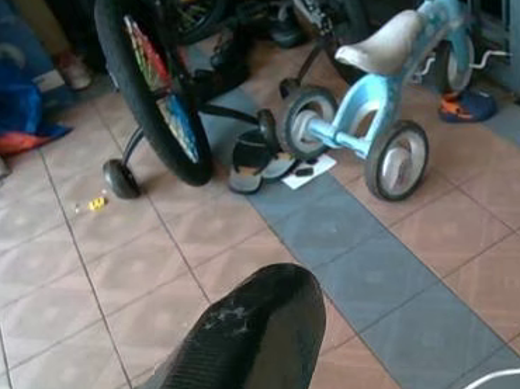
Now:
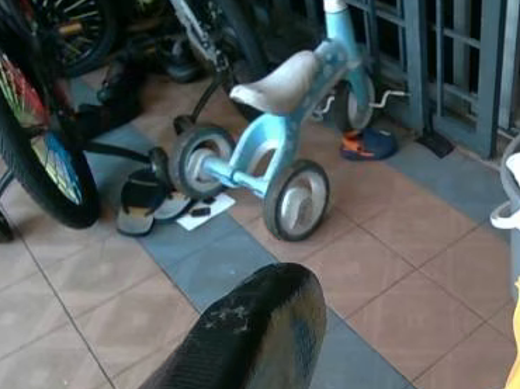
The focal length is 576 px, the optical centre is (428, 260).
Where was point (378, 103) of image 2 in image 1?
[478, 63]
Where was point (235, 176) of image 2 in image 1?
[337, 136]
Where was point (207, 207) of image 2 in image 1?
[310, 167]
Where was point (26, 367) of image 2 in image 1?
[152, 310]
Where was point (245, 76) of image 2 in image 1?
[347, 39]
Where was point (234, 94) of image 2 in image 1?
[339, 55]
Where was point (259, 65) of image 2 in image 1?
[362, 26]
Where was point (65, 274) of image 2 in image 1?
[184, 228]
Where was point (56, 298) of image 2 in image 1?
[177, 249]
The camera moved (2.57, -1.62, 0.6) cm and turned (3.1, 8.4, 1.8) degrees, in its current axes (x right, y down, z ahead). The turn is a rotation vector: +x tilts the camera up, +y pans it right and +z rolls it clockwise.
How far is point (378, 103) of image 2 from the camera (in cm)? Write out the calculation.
Match in image 1: (478, 63)
Lens distortion: small
With the camera's turn undone = (478, 63) rotated by (-3.1, -8.4, -1.8) degrees = (388, 97)
Disparity in x = 388 - 378 = 10 px
Pixels from centre = 388 - 428 = -40 px
Depth = (focal length * move right - pixels from centre * move ahead) / disparity = (576 * 2.57 - (-40) * 0.6) / 10 = (1480.32 - (-24)) / 10 = 1504.32 / 10 = 150.4 cm
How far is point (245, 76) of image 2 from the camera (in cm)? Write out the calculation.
Match in image 1: (347, 39)
Lens distortion: small
With the camera's turn undone = (347, 39) rotated by (-3.1, -8.4, -1.8) degrees = (254, 72)
Disparity in x = 254 - 245 = 9 px, too small to triangulate
Depth by eye ≈ 150.6 cm
